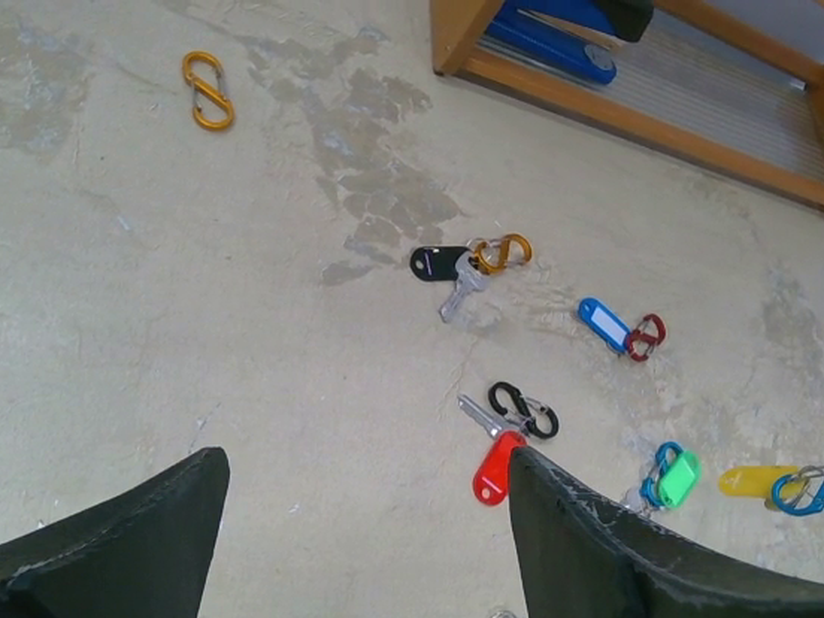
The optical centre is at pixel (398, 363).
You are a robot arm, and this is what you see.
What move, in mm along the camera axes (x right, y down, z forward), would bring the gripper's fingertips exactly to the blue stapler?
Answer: (97, -278, 288)
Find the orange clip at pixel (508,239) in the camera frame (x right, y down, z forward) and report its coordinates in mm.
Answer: (74, -84, 393)
